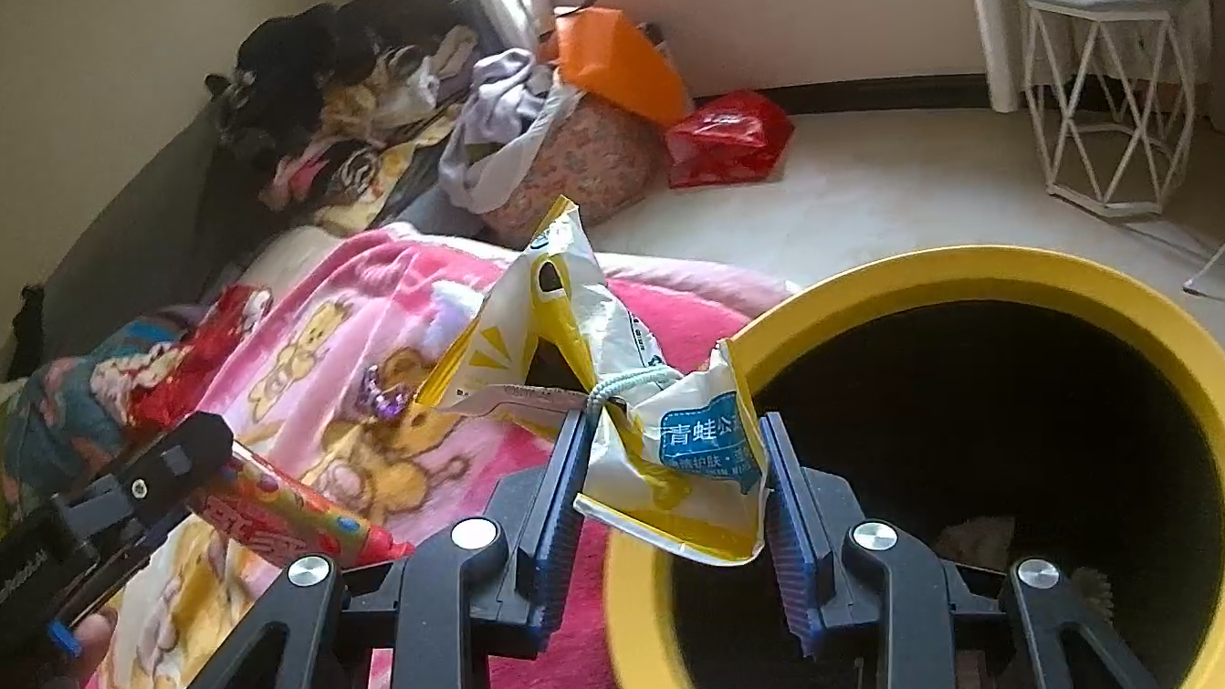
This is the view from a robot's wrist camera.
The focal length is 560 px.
Q1. narrower than 1.5 feet, the red bag at (725,139)?
A1. Yes.

Q2. What's farther from the viewpoint: the orange bag at (620,66) or the tube at (296,522)? Tell me briefly.
A2. I think the orange bag.

Q3. How far into the scene is the red bag at (725,139), counting from the camera? A rough figure will do. Tell me briefly.
A3. Roughly 5 feet.

